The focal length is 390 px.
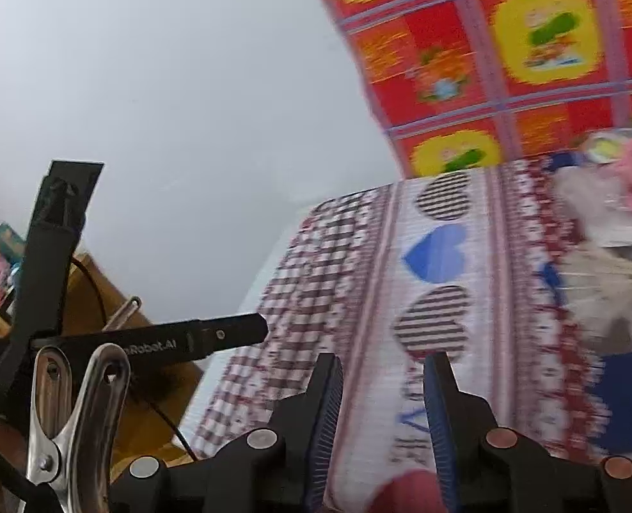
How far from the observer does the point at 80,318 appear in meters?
1.30

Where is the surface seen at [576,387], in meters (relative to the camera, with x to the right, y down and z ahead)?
(0.174, 0.092, 0.216)

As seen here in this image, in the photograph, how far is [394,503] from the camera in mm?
231

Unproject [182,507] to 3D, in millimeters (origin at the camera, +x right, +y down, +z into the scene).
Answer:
(-32, 54, 71)

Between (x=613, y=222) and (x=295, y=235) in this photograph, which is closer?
(x=613, y=222)

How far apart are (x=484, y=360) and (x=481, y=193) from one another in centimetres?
21.9

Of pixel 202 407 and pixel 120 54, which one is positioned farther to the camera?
pixel 120 54

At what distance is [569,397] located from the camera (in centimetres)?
21.4

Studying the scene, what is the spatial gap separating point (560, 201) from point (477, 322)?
0.553 ft

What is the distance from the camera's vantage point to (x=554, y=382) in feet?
0.75

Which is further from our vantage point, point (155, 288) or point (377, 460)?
point (155, 288)

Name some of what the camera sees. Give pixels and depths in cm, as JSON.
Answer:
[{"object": "wooden desk", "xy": [84, 307], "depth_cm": 125.6}, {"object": "fan-shaped wrapper", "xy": [609, 282], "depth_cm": 21.2}]

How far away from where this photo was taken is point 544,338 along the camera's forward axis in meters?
0.26

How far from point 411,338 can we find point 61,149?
0.88m

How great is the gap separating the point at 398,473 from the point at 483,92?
0.40 metres

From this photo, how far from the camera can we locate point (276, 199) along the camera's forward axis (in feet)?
2.12

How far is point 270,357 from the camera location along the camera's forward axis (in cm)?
40.6

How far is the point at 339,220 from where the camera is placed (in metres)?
0.52
